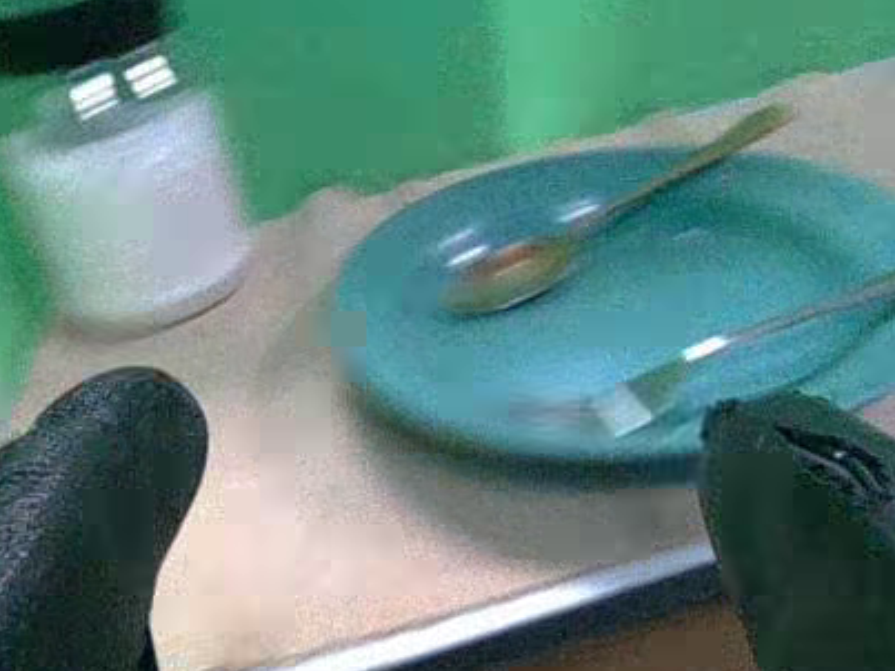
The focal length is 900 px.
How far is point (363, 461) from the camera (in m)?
0.31
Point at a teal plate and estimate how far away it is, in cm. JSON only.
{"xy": [758, 236], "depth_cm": 37.2}
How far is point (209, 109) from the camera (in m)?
0.43
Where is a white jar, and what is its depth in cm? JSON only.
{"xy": [116, 169], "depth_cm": 39.0}
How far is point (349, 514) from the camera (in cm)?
29.3
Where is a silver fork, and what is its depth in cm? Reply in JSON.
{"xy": [640, 401], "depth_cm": 30.5}
